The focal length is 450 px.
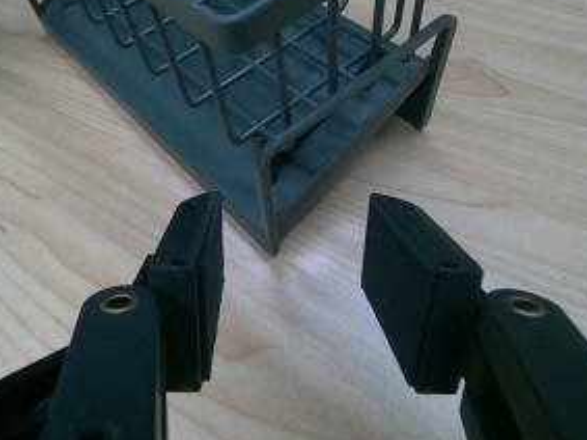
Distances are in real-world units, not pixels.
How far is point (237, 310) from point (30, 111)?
0.172m

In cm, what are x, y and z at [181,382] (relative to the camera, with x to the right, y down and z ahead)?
(-2.0, 2.9, 7.8)

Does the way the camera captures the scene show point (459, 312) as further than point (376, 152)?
No

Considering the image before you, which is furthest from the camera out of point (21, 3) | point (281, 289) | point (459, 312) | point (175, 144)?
point (21, 3)

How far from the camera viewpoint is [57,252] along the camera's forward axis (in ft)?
0.621

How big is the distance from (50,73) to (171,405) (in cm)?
21.0

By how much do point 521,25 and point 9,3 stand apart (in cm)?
33.1

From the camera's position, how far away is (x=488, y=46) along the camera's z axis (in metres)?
0.237

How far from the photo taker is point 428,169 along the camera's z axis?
199mm

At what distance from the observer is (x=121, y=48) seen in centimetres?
22.7

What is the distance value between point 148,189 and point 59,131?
7.0 cm

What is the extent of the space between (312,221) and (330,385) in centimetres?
6.6

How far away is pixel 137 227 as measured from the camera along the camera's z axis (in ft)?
0.636

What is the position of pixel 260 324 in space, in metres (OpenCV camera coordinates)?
(-0.013, 0.039, 0.167)

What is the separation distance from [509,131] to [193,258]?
179mm

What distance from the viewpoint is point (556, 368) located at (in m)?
0.060

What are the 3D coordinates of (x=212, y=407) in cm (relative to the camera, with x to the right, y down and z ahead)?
(-2.8, 6.4, 15.3)

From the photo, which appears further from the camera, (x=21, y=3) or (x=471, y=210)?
(x=21, y=3)

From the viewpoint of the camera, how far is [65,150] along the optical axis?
0.222 meters

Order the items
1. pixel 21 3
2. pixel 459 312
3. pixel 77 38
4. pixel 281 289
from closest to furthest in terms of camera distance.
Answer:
1. pixel 459 312
2. pixel 281 289
3. pixel 77 38
4. pixel 21 3

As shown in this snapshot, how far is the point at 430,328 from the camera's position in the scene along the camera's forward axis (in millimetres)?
79

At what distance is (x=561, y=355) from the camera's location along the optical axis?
0.205ft
